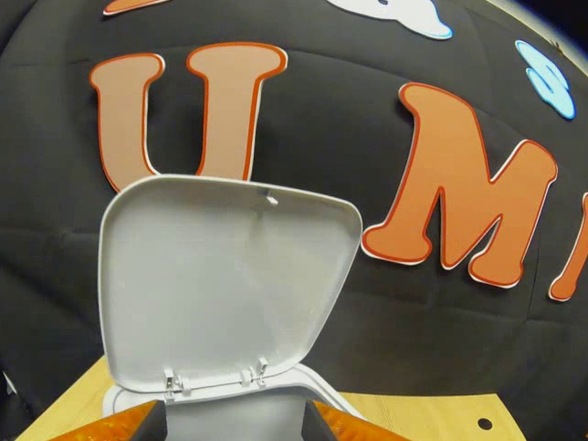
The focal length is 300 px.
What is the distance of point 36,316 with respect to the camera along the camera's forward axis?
1.331ft

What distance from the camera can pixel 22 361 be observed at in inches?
15.53

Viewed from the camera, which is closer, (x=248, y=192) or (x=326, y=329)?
(x=248, y=192)

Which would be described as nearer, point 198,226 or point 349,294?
point 198,226

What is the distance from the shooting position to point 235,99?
367 mm

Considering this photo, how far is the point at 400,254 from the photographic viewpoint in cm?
44.4

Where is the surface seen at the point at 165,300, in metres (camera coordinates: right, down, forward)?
(-0.083, 0.059, 0.171)

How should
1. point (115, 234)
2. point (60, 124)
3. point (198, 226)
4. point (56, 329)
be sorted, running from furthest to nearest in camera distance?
point (56, 329), point (60, 124), point (198, 226), point (115, 234)

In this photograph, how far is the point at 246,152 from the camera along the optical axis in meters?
0.390

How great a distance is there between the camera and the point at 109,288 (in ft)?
0.470

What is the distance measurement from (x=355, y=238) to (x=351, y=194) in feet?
0.586

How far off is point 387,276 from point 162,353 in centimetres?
37.6

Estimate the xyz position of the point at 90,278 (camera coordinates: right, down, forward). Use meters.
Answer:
(-0.373, 0.109, 0.436)

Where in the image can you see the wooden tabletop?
(435, 418)

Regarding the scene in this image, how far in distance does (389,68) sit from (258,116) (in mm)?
229

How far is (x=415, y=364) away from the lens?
1.678ft

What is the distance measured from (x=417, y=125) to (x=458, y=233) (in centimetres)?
20.3

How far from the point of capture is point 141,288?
0.157 m
